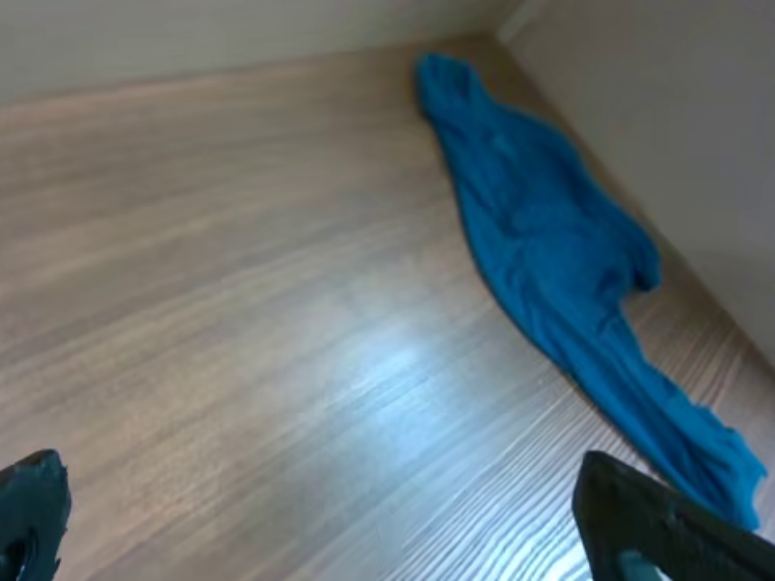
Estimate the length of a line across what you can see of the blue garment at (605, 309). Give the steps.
Real size ≈ 64.1 cm
Edge pixels: (416, 84), (754, 485)
Size in the image = sqrt((754 - 416)^2 + (485 - 84)^2) = 524 px
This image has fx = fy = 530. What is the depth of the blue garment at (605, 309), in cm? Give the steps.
Depth = focal length * real size / size in the image = 530 * 64.1 / 524 = 64.8 cm
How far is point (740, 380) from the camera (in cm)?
72.1
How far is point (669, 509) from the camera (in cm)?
7.1
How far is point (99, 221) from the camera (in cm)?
44.8
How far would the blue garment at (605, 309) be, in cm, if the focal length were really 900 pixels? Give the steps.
Depth = focal length * real size / size in the image = 900 * 64.1 / 524 = 110.1 cm
